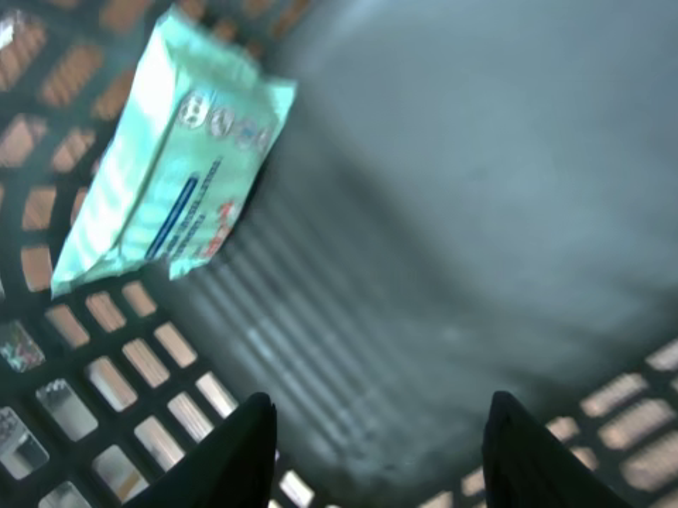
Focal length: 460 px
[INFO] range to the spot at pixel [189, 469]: 6.4 cm
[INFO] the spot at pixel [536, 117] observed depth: 21.7 cm
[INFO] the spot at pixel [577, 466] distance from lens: 6.2 cm
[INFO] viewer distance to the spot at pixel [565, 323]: 22.7 cm
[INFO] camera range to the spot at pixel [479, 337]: 24.0 cm
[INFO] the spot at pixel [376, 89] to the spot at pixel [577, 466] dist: 20.6 cm
